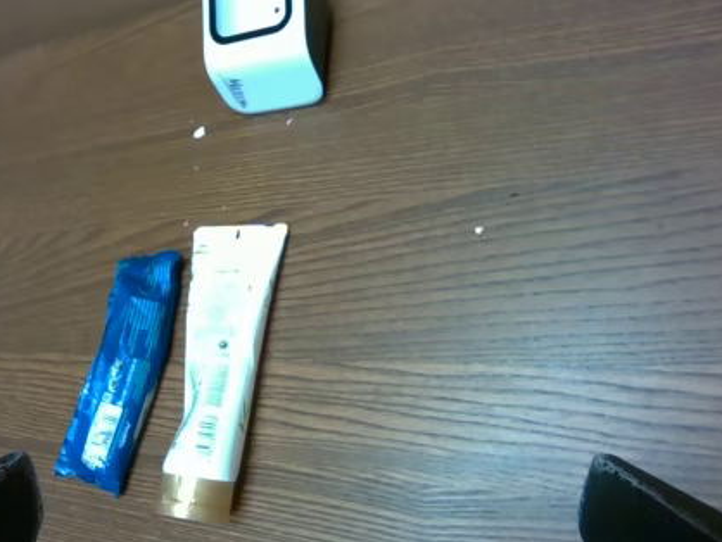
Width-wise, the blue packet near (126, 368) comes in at 4.9 cm.
